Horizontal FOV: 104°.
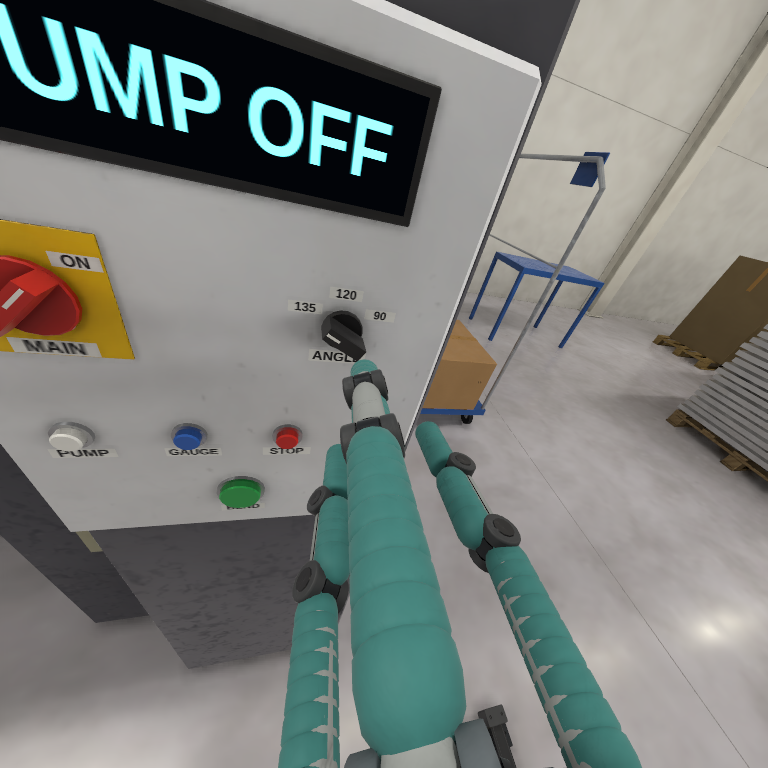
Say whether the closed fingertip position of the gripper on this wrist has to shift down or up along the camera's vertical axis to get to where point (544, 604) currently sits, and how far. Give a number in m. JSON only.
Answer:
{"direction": "down", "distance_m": 0.041}

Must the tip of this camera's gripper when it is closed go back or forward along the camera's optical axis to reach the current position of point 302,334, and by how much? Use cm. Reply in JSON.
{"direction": "forward", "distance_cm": 7.3}

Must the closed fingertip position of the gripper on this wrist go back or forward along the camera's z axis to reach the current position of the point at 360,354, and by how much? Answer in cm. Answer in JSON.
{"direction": "forward", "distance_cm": 6.0}

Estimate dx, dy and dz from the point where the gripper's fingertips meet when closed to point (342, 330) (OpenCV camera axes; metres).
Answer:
(-0.029, -0.069, 0.055)

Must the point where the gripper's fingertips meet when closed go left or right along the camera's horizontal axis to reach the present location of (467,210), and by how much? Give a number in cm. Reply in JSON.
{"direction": "right", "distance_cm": 6.2}

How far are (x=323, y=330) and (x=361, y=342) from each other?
3.2 cm

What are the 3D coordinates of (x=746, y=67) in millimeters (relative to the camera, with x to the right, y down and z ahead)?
(4541, -3965, 3726)

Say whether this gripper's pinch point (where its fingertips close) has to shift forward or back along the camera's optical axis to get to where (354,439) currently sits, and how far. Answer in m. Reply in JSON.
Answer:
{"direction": "back", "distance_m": 0.091}

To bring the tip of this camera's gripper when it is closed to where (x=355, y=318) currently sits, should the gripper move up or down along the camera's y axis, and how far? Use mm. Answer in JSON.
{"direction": "up", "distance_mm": 80}

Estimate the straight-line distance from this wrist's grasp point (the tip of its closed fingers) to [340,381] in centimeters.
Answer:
12.1

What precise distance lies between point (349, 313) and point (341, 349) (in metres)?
0.031

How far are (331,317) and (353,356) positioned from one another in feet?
0.114

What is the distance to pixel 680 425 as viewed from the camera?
283.8cm

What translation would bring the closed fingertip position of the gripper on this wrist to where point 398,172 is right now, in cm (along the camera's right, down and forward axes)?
(1.2, -16.0, 1.2)

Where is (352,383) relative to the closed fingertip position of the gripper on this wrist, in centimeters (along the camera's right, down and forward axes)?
(-1.1, -2.8, -4.7)

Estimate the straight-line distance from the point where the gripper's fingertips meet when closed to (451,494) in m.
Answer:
0.056

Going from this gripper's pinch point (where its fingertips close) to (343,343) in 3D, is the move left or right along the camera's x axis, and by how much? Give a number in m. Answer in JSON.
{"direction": "left", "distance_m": 0.028}

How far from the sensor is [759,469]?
2334 mm

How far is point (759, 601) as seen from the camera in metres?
1.551

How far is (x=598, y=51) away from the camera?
3410mm
